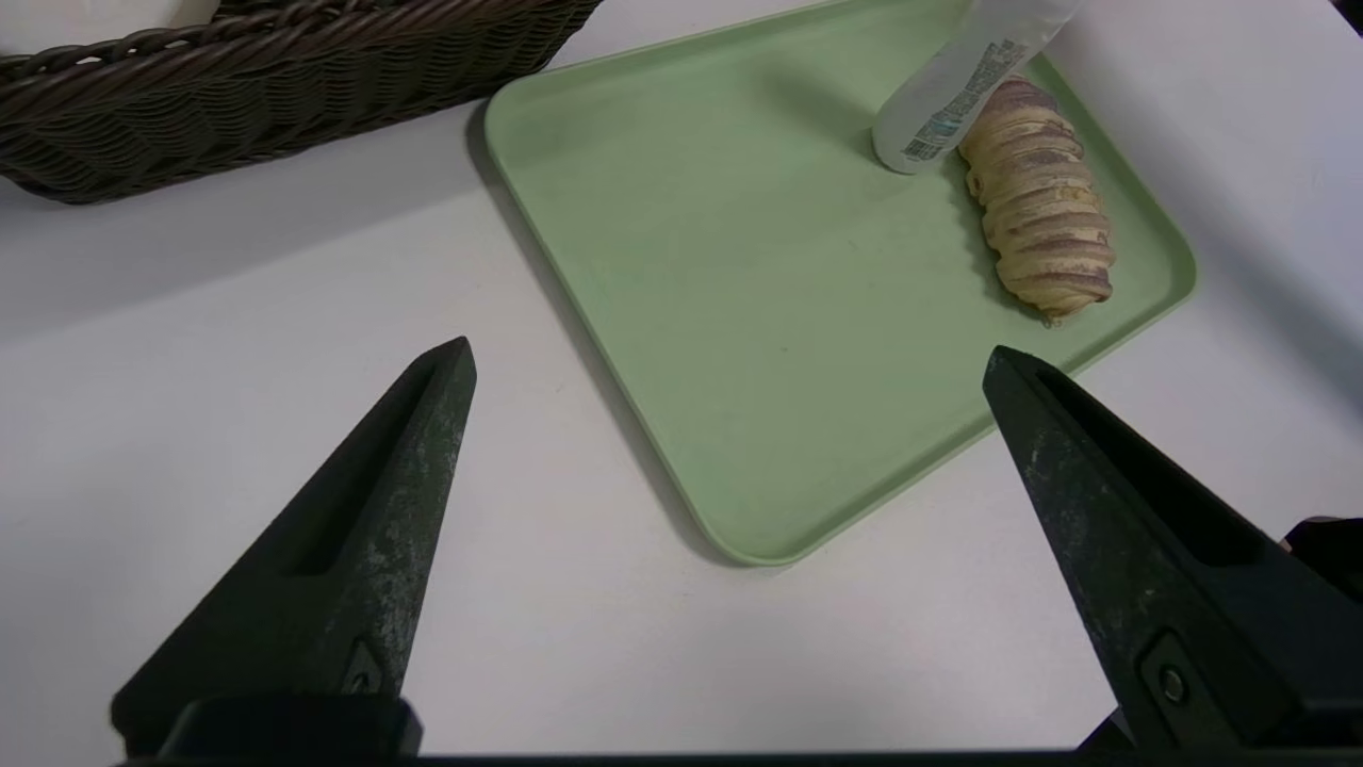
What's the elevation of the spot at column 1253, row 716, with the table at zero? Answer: 9.3 inches
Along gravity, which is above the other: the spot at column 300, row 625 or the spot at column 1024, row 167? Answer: the spot at column 300, row 625
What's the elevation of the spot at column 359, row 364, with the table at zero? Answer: 0.0 inches
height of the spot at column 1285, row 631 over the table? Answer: 9.4 inches
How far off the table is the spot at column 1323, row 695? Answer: 9.5 inches
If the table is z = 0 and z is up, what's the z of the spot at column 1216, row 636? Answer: 9.2 inches
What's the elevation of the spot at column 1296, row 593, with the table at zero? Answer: 9.3 inches
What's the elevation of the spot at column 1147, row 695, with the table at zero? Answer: 8.6 inches
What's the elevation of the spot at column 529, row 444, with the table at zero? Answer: 0.0 inches
